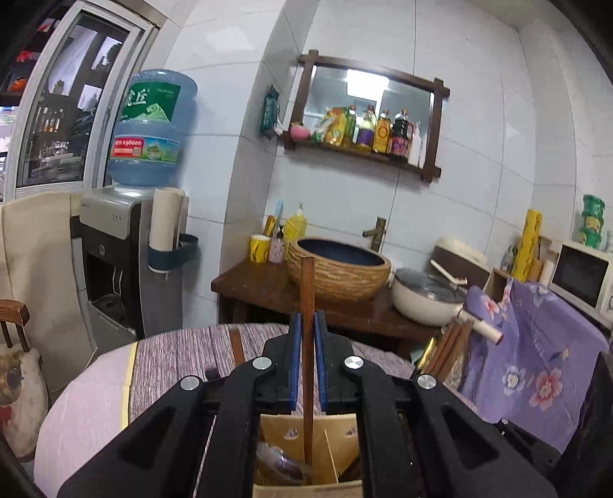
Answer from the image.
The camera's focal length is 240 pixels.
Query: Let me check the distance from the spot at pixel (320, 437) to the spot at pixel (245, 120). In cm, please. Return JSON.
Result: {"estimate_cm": 83.0}
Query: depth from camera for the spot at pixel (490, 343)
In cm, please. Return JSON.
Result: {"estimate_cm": 56.1}
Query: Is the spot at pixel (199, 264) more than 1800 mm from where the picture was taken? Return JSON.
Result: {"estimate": false}
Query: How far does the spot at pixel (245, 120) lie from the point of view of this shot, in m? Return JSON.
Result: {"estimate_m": 0.670}
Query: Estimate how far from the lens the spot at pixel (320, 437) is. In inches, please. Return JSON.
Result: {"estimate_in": 6.8}
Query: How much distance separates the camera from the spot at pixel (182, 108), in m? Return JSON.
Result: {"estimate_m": 0.556}
